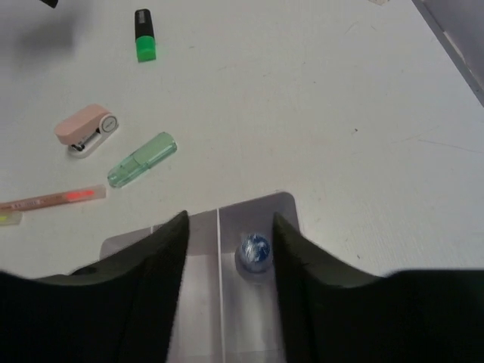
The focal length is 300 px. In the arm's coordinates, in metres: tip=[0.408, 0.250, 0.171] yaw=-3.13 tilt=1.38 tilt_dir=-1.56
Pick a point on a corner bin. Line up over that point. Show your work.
Corner bin: pixel (261, 208)
Where the gripper would land: (236, 277)
Offset right in the image ≈ 0.017 m
Offset up in the image ≈ 0.019 m
Image right, in the arm's axes = (cos(yaw), sin(yaw)) = (cos(-3.13), sin(-3.13)) = (-1.000, -0.012)
Image up, in the arm's axes = (-sin(yaw), cos(yaw)) = (0.012, -1.000)
Move = offset right * image right + offset up * image up = 0.017 * (-1.000, -0.012) + 0.019 * (0.012, -1.000) = (-0.017, -0.019) m
Target = tip + move = (0.408, 0.250) + (-0.017, -0.019) = (0.391, 0.231) m
Length of the move = sqrt((-0.017)^2 + (-0.019)^2) = 0.025 m
Lined up already (within 0.02 m)? 0.025 >= 0.02, so no
